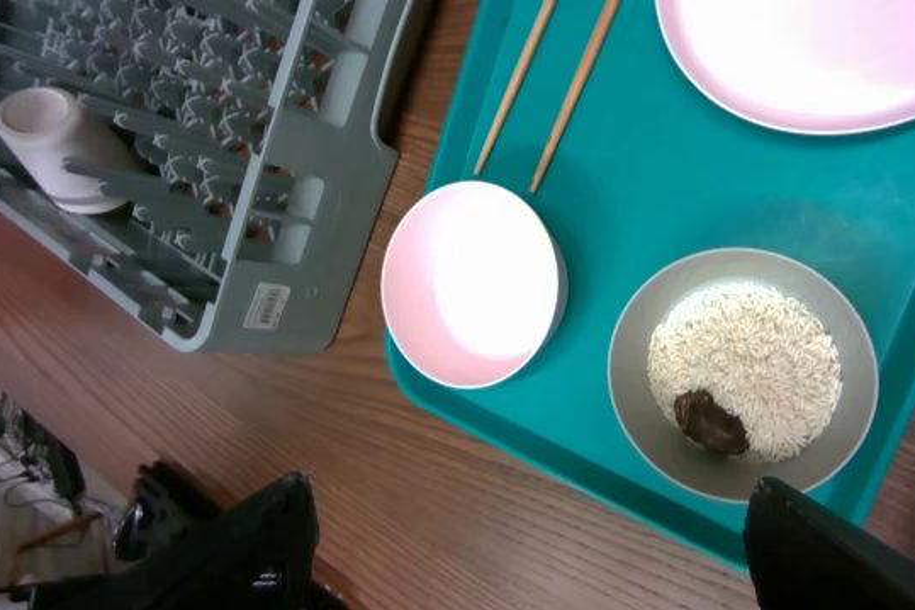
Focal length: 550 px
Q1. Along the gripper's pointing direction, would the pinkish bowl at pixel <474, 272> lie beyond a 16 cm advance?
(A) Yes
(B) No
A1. A

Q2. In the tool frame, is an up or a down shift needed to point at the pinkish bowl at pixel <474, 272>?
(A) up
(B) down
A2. B

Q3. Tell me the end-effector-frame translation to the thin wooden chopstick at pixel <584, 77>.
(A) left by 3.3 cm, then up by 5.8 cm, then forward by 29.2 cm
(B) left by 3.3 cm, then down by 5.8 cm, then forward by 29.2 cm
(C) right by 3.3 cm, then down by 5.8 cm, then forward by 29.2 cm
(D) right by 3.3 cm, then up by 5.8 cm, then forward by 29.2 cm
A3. D

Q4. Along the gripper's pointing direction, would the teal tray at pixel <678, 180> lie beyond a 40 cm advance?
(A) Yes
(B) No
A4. B

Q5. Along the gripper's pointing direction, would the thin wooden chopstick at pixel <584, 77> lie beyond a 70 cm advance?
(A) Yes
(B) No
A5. B

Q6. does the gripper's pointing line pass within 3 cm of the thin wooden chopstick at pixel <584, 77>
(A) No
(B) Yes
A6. A

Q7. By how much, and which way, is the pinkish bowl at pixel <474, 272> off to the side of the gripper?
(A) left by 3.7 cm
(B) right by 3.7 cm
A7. A

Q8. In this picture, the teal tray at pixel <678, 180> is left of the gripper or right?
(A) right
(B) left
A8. A

